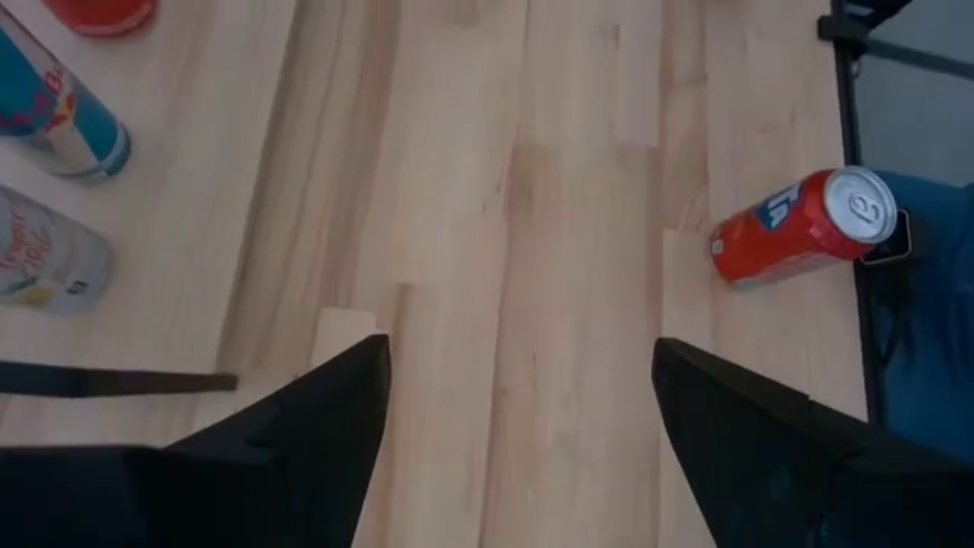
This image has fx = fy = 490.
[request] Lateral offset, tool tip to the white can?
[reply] Maybe 23.9 centimeters to the left.
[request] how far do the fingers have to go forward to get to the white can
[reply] 14.7 centimeters from the fingertips.
